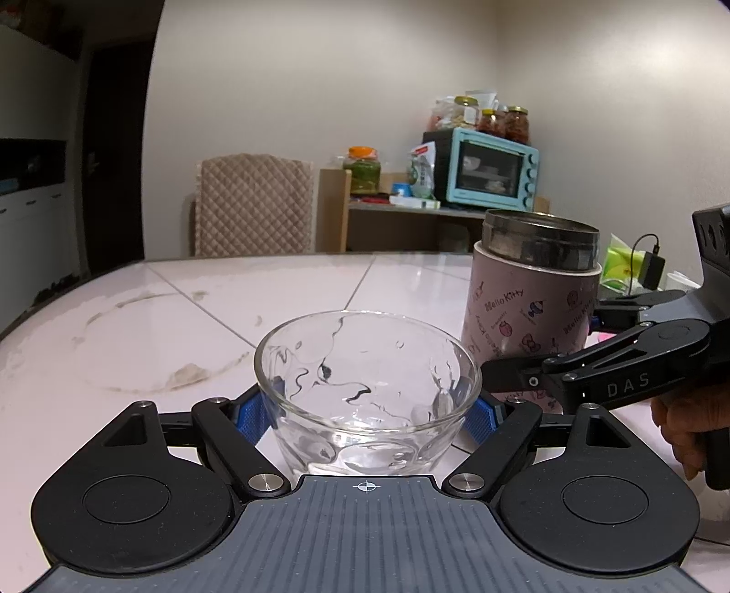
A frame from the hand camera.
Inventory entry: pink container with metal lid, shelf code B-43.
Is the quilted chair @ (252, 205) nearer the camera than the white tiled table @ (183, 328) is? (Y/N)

N

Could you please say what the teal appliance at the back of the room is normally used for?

Baking or toasting food

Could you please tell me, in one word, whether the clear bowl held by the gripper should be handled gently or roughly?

Gently

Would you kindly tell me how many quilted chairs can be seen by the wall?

Just one

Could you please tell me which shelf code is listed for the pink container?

The shelf code listed for the pink container is B-43.

